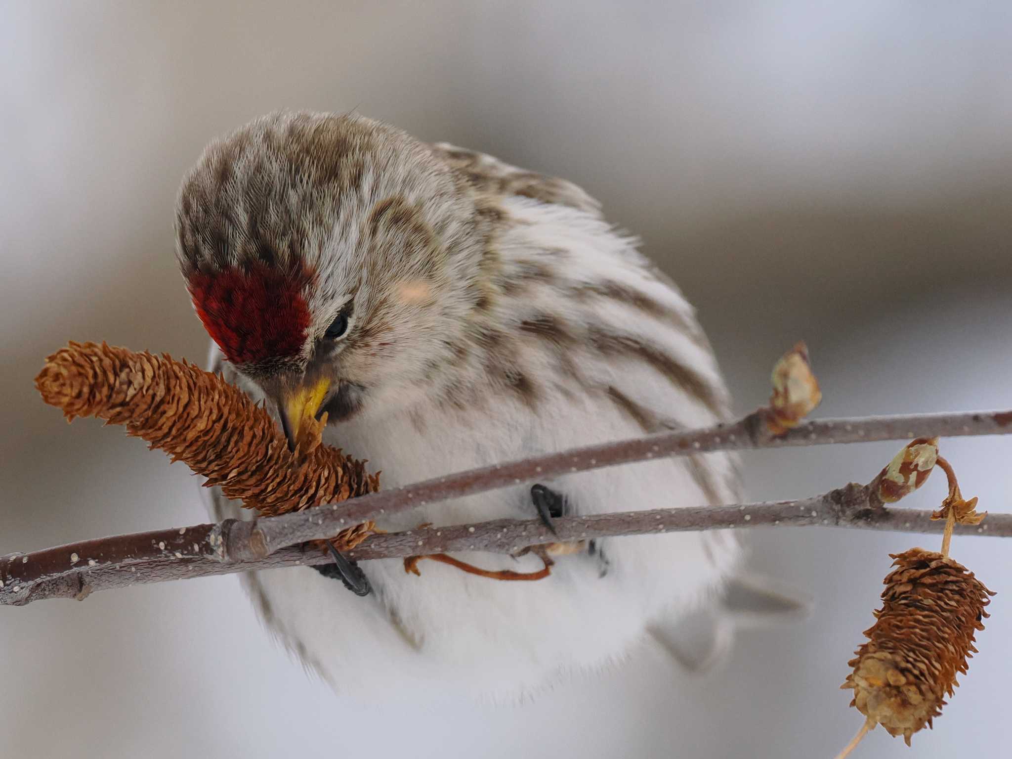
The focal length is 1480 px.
Tell me the distance between the camera and the bird at 453,388. Round it.
5 inches

Tell me the distance between the camera and the point at 84,138. Round it.
7 inches

Tell me the distance between the camera and the point at 145,139. Round it.
7 inches

Tell me the distance between the camera and the point at 426,25. Round it.
7 inches

Tell me the distance between the camera and the point at 20,28. Round it.
7 inches

